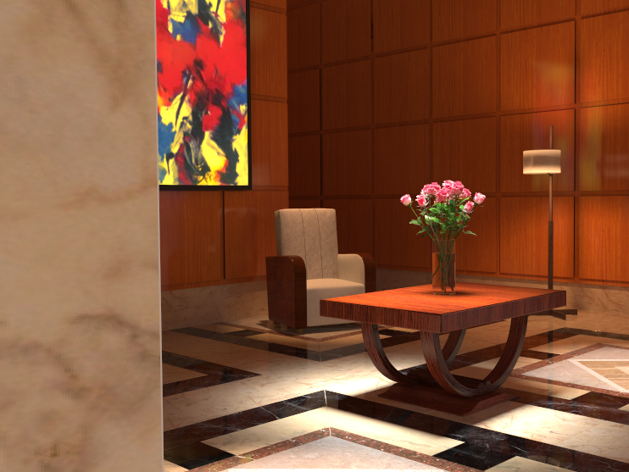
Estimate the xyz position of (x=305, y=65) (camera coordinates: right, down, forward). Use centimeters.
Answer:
(-11, -213, 937)

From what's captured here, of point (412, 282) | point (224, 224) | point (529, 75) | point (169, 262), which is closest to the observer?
point (169, 262)

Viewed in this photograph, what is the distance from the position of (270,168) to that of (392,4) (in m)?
2.88

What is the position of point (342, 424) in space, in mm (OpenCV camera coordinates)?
(125, 869, 3487)

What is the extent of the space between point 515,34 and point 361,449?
5415 millimetres

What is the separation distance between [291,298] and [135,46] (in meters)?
5.60

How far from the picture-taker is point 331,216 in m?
6.45

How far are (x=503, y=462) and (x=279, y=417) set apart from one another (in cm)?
108

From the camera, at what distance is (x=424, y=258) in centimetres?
825

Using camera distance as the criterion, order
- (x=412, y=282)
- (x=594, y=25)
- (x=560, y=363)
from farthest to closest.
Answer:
(x=412, y=282) → (x=594, y=25) → (x=560, y=363)

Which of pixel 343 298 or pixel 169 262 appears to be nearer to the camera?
pixel 343 298

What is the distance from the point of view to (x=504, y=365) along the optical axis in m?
4.02

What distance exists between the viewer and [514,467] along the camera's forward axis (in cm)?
295

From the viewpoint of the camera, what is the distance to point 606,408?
3.77 meters

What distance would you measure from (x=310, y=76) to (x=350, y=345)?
481cm

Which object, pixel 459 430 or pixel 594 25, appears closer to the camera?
pixel 459 430

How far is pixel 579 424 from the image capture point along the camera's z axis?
3.50 meters

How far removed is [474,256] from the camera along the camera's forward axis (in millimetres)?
7821

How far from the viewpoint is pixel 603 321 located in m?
6.41

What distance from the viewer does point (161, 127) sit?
5791mm

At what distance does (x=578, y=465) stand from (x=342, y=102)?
6.53 meters

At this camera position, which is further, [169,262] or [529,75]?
[529,75]

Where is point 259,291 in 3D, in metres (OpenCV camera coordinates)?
(-0.49, 0.50, 6.72)
